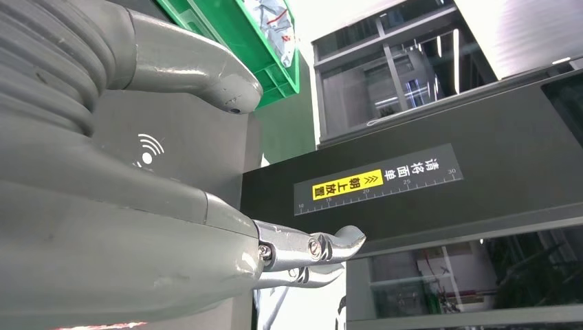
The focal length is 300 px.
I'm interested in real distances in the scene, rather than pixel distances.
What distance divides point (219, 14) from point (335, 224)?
0.325 meters

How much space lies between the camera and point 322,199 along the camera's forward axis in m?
0.341

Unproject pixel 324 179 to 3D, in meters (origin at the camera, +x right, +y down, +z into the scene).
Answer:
(0.039, 0.013, 0.353)

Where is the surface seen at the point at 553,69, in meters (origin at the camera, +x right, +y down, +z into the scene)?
(1.812, -0.692, 2.037)

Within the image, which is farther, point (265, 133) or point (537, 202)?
point (265, 133)

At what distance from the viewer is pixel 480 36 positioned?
2378 millimetres

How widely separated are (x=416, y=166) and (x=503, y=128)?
0.287ft

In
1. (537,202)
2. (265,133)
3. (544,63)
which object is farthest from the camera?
(544,63)

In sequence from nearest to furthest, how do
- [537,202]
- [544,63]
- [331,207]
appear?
[537,202] → [331,207] → [544,63]

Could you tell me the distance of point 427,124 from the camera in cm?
32.4

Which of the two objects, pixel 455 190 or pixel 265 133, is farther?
pixel 265 133

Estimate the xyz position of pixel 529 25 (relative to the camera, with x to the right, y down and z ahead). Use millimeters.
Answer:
(1800, -1087, 2228)

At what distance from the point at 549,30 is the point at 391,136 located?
106.66 inches

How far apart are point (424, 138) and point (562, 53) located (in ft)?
8.414

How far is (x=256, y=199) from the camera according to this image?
15.22 inches

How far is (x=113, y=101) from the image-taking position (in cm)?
26.3

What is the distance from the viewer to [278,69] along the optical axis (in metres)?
0.467

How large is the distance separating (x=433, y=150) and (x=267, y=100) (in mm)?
294

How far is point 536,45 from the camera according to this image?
214.4cm

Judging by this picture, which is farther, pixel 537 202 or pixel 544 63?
pixel 544 63

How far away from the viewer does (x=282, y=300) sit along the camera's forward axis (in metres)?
0.371

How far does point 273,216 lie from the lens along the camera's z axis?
36.1 cm

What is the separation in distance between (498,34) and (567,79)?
103.78 inches
